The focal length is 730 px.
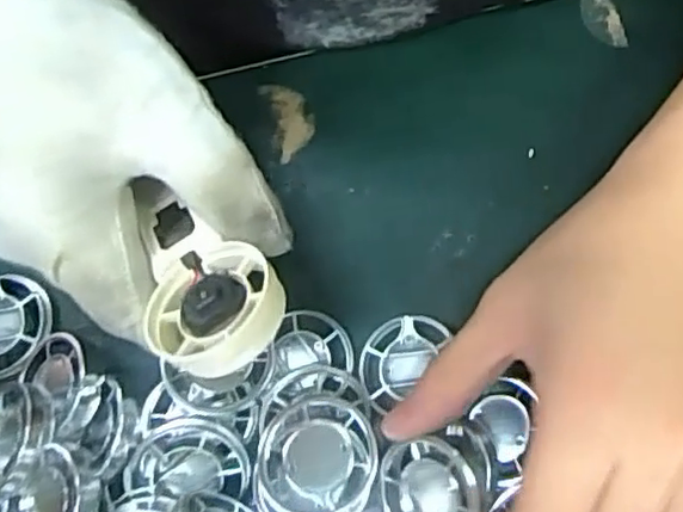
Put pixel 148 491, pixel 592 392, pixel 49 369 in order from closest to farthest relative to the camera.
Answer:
1. pixel 592 392
2. pixel 148 491
3. pixel 49 369

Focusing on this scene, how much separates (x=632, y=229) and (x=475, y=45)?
0.469ft

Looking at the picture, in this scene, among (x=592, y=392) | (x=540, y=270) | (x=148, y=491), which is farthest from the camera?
(x=148, y=491)

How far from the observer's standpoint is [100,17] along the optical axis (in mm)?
241

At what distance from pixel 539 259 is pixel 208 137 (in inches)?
4.40

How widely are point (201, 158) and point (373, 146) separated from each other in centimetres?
9.7

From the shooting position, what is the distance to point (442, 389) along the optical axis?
24.3 centimetres

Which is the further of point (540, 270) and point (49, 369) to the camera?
point (49, 369)

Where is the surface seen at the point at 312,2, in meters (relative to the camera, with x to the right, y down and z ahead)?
(-0.011, -0.104, 0.296)

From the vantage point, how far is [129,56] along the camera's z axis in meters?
0.236

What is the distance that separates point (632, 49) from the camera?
11.82 inches

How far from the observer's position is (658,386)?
0.199 meters

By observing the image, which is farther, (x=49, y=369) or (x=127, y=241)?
(x=49, y=369)

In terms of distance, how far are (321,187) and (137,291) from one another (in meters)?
0.096

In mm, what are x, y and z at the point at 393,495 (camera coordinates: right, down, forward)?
(19, 79, 259)

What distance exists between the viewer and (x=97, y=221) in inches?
9.13

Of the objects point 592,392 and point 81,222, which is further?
point 81,222

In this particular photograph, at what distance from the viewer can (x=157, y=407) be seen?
0.287m

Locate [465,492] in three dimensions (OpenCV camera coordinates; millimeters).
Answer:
(41, 74, 239)

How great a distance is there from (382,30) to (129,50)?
115mm

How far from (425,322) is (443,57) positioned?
0.120 meters

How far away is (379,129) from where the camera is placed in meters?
0.315

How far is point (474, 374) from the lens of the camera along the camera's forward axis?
0.237m
